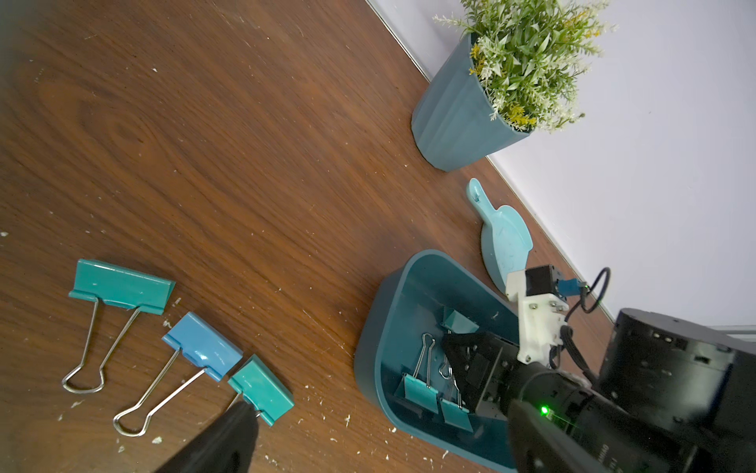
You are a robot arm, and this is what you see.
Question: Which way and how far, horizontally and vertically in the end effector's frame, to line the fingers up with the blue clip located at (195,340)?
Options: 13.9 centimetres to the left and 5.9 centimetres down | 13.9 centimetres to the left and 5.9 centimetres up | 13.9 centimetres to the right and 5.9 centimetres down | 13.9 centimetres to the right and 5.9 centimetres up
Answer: 13.9 centimetres to the left and 5.9 centimetres down

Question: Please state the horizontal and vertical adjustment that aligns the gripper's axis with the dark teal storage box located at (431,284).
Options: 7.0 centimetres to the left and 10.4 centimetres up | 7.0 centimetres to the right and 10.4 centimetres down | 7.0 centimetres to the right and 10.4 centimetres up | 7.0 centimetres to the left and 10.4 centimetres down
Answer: 7.0 centimetres to the right and 10.4 centimetres down

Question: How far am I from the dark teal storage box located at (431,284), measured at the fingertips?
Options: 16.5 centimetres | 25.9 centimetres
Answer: 25.9 centimetres

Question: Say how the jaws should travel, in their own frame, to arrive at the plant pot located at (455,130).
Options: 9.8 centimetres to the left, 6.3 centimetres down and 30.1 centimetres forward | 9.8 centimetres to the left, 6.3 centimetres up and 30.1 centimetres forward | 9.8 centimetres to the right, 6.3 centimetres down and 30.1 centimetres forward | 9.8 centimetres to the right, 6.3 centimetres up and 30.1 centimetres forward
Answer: 9.8 centimetres to the right, 6.3 centimetres up and 30.1 centimetres forward

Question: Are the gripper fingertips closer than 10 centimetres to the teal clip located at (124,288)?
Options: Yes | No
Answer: No

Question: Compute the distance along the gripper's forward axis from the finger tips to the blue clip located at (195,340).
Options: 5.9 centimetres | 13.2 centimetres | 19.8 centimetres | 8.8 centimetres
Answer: 8.8 centimetres

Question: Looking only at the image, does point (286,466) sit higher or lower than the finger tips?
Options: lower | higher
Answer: lower

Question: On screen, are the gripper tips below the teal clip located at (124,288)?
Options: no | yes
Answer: yes

